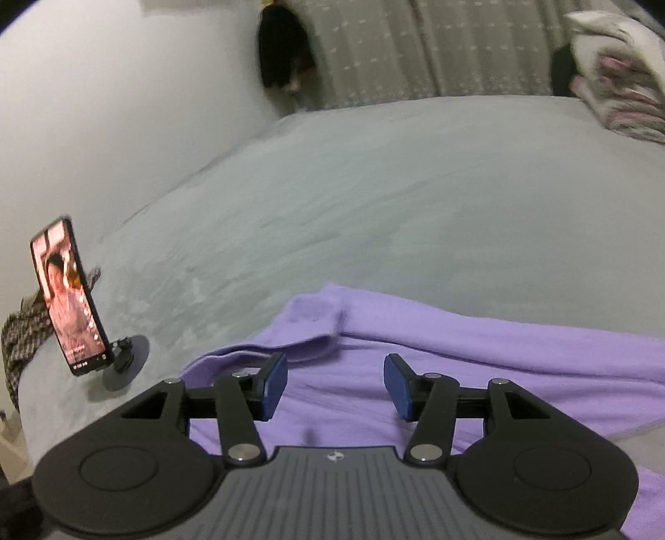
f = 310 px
Looking at this photo, what's the depth of the point at column 324, row 42 (meters)? Tell me briefly. Looks like 1.99 metres.
What's the depth to the point at column 469, row 288 (meters)? Tell me briefly. 0.23 metres from the camera.
So how far away from us is the point at column 331, row 66 in this picture (meters)? Tell me briefly. 2.13 metres, roughly.
Give the range difference of the point at column 96, row 114 relative to the point at column 358, row 325. [meters] Tell me briefly. Just about 0.95 metres.
Work out how far the point at column 124, row 255 is from the camera's viewpoint. [meters] Tell me briefly. 0.60 metres from the camera.
Depth to the point at column 538, row 342, please. [meters] Tell me briefly. About 0.17 metres from the camera.
What is the distance between the point at column 96, row 114 and the point at column 358, row 325, measured point to point (meters)? Tell me briefly. approx 1.99 metres
dist the point at column 469, row 288 to the point at column 331, row 66 (meters)? Tell me briefly. Just about 2.66 metres.
